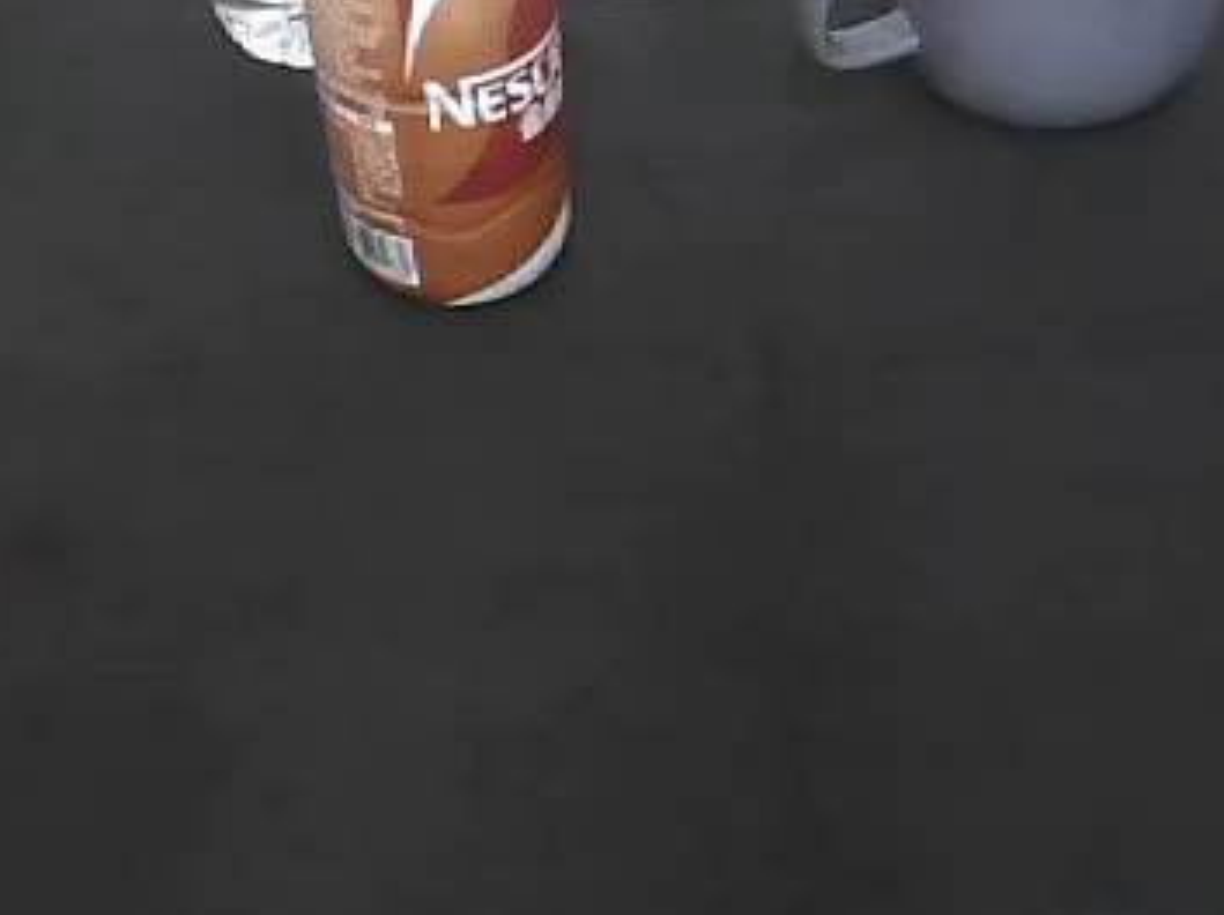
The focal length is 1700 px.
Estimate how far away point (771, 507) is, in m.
0.353
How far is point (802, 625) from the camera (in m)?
0.334
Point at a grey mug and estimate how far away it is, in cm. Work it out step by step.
Pixel: (1052, 32)
Edge pixels: (802, 32), (1211, 32)
Size in the image = 1211 - 802 = 409 px
Actual size ≈ 9.9 cm
Depth = focal length * actual size / size in the image = 1700 * 9.9 / 409 = 41.1 cm
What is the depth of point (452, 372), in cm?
38.0
